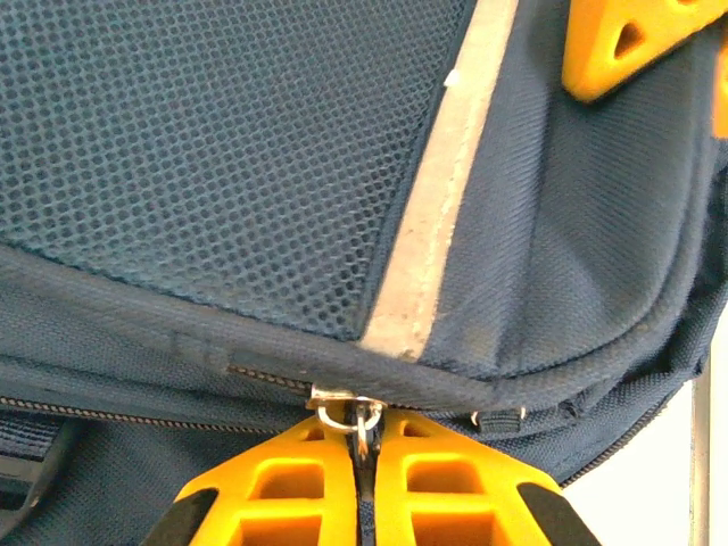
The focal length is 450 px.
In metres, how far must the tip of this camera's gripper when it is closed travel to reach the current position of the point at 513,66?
0.08

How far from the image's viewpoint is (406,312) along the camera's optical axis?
0.07 metres

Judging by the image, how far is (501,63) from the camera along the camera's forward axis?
0.305ft

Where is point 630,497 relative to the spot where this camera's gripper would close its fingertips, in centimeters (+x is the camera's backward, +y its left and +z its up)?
(-10.8, -12.4, -7.0)

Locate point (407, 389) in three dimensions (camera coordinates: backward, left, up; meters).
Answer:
(-0.068, -0.007, -0.018)

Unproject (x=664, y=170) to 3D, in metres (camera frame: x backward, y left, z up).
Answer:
(-0.081, -0.056, 0.018)

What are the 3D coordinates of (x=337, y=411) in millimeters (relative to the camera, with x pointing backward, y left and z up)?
(-79, 4, -25)

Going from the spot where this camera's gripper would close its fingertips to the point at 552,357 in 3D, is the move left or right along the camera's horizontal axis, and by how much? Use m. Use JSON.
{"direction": "right", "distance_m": 0.031}

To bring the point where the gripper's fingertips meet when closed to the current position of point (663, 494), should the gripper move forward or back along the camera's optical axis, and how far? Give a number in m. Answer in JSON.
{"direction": "forward", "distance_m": 0.113}

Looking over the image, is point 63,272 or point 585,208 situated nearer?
point 63,272

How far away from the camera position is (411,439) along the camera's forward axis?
76 millimetres

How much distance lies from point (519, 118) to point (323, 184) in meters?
0.04

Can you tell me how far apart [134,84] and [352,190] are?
0.130ft

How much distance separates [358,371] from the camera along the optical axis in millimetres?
65

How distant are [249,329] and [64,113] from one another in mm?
44

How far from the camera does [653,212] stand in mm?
79

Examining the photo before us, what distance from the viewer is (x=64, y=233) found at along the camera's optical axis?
0.207 feet

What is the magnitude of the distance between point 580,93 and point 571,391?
63mm

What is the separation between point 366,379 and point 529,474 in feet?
0.09

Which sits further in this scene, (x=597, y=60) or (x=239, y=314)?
(x=597, y=60)

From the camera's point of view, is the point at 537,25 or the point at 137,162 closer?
the point at 137,162

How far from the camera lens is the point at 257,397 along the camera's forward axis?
0.09m

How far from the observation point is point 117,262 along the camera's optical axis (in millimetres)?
63

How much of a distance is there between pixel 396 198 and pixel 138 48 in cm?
5.1

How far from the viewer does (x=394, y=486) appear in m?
0.06
